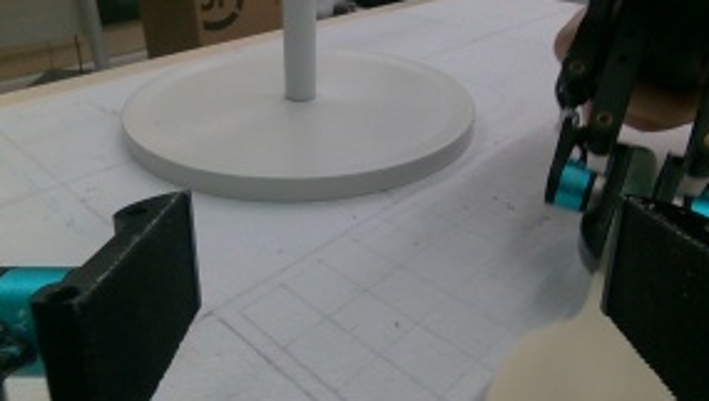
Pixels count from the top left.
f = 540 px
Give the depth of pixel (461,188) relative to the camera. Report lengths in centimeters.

Approximately 27 centimeters.

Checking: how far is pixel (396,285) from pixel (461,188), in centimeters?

Approximately 8 centimeters.

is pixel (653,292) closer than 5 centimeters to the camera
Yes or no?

No.

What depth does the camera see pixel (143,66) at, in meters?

Approximately 0.47 meters.

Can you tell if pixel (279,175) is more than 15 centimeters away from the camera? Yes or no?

Yes.

